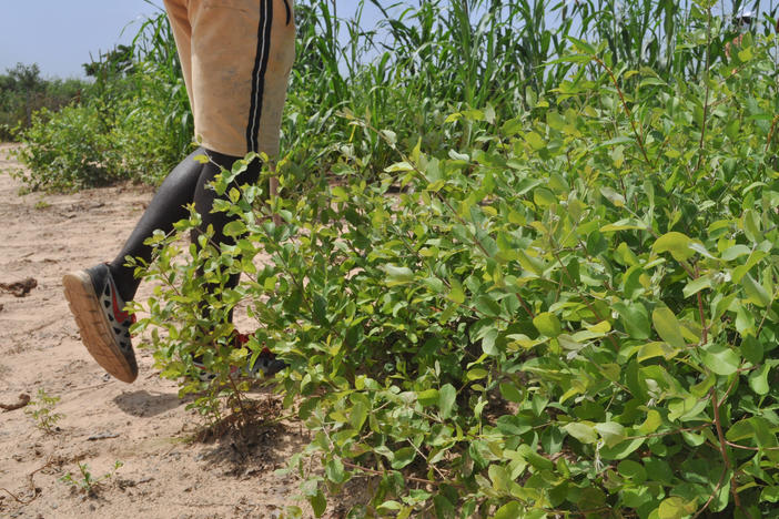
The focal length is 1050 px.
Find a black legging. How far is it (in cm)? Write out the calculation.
Pixel: (176, 210)
Opposite edges: (113, 277), (234, 156)
Span in the image = sqrt((234 - 113)^2 + (277 - 156)^2) = 171 px
Actual span ≈ 38.8 cm
Depth = focal length * actual span / span in the image = 1050 * 38.8 / 171 = 238.2 cm
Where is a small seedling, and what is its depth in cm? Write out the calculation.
Pixel: (89, 479)
Opposite edges: (60, 480), (123, 464)
Span in the image = sqrt((123 - 60)^2 + (480 - 464)^2) = 65 px
Actual span ≈ 12.6 cm
Depth = focal length * actual span / span in the image = 1050 * 12.6 / 65 = 203.5 cm
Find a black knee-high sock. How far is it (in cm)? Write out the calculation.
Pixel: (210, 197)
Opposite edges: (225, 155), (228, 317)
Span in the image = sqrt((228 - 225)^2 + (317 - 155)^2) = 162 px
Actual span ≈ 35.8 cm
Depth = focal length * actual span / span in the image = 1050 * 35.8 / 162 = 232.0 cm
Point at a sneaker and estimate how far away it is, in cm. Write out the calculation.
Pixel: (102, 319)
Opposite edges: (82, 271), (128, 382)
Span in the image = sqrt((128 - 82)^2 + (382 - 271)^2) = 120 px
Actual span ≈ 26.6 cm
Depth = focal length * actual span / span in the image = 1050 * 26.6 / 120 = 232.8 cm
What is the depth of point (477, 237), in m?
1.68
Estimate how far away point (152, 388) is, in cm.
244.3
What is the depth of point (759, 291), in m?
1.41
